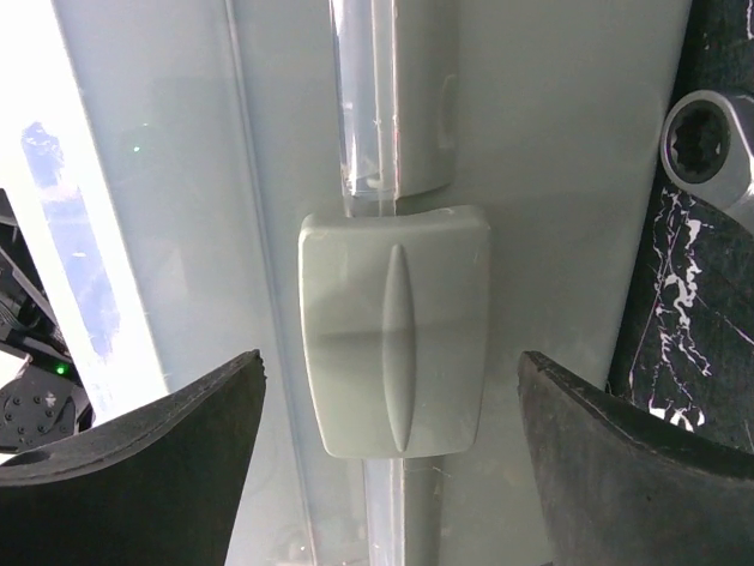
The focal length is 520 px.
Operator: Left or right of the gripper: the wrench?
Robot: Right.
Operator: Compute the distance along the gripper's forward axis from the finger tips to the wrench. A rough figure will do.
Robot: Approx. 0.05 m.
